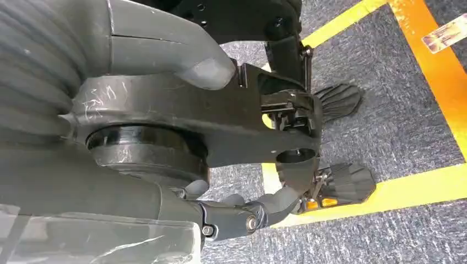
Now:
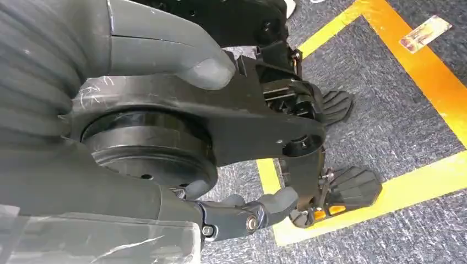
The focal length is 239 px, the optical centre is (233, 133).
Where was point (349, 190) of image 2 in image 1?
[344, 186]
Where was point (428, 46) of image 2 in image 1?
[451, 48]
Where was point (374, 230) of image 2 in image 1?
[361, 226]
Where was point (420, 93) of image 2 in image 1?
[432, 98]
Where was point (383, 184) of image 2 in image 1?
[377, 184]
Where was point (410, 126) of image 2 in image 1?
[414, 130]
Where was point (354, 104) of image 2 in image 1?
[363, 100]
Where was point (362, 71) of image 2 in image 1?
[377, 66]
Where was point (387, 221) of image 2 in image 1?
[375, 220]
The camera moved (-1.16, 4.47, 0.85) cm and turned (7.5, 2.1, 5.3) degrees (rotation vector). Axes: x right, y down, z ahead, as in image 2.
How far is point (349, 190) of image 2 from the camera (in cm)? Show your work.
Match in image 1: (344, 186)
Lens distortion: small
With the camera's turn undone = (344, 186) rotated by (-7.5, -2.1, -5.3) degrees = (343, 208)
Disparity in y = 208 - 190 = 18 px
Pixels from centre = 208 - 133 = 75 px
Depth = (focal length * move down - pixels from centre * move ahead) / disparity = (239 * 4.47 - 75 * 0.85) / 18 = (1068.33 - 63.75) / 18 = 1004.58 / 18 = 55.8 cm
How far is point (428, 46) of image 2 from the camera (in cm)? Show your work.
Match in image 1: (451, 48)
Lens distortion: small
With the camera's turn undone = (451, 48) rotated by (-7.5, -2.1, -5.3) degrees = (420, 66)
Disparity in y = 66 - 46 = 20 px
Pixels from centre = 66 - 133 = -67 px
Depth = (focal length * move down - pixels from centre * move ahead) / disparity = (239 * 4.47 - (-67) * 0.85) / 20 = (1068.33 - (-56.95)) / 20 = 1125.28 / 20 = 56.3 cm
